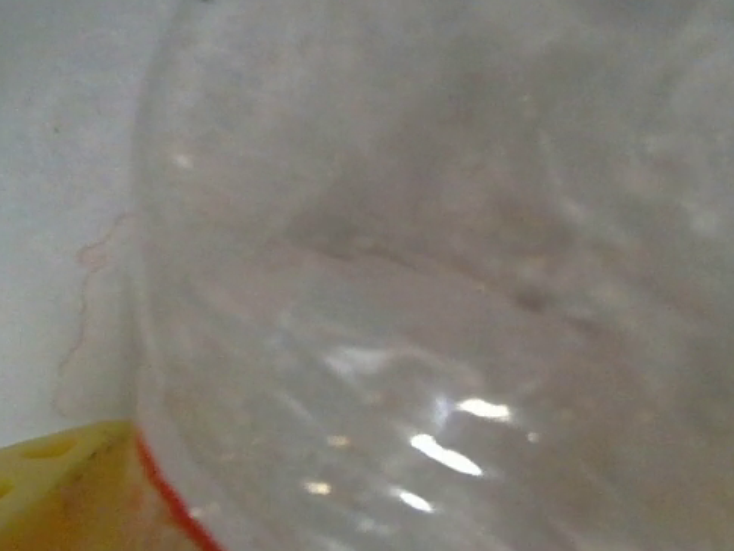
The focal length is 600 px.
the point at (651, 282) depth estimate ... 8.9 cm
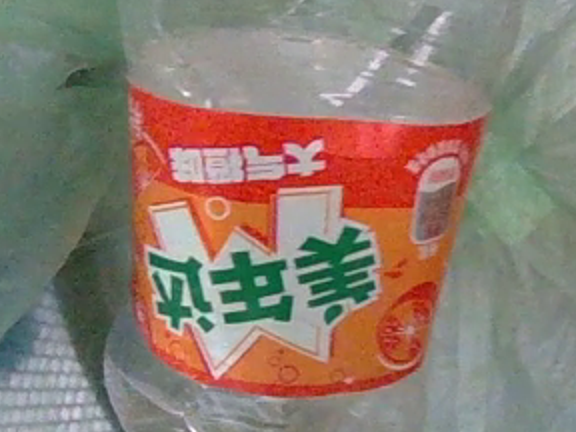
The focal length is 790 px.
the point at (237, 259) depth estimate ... 11.1 cm
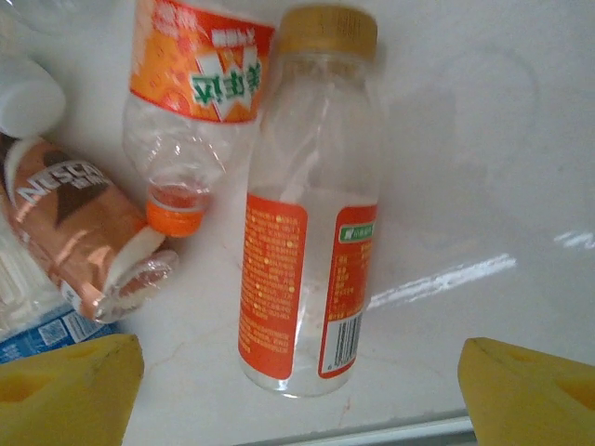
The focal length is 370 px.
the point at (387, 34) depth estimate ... 16.1 cm
